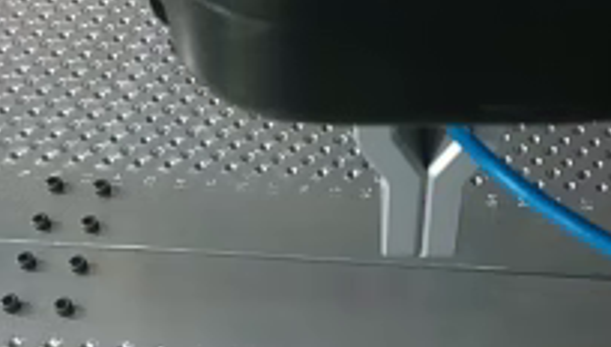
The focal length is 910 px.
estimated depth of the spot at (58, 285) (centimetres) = 53
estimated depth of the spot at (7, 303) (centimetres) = 53
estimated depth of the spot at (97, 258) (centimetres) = 55
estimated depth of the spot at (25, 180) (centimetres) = 59
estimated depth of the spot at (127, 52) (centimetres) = 67
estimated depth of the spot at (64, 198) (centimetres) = 58
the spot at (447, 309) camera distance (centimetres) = 52
